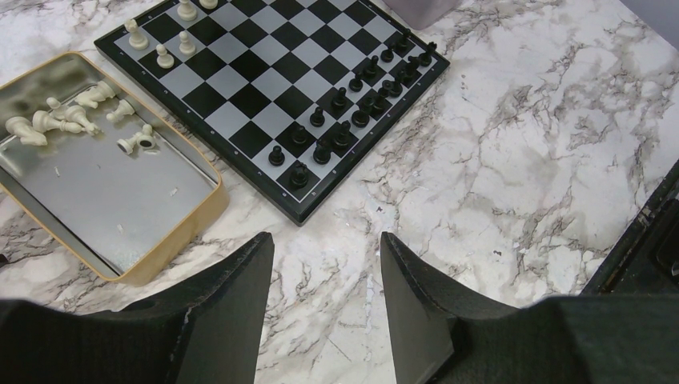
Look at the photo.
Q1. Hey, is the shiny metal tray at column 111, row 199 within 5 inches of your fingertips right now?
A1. No

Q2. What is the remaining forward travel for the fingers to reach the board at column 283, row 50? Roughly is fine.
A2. 12 inches

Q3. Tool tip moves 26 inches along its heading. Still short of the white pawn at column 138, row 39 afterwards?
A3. No

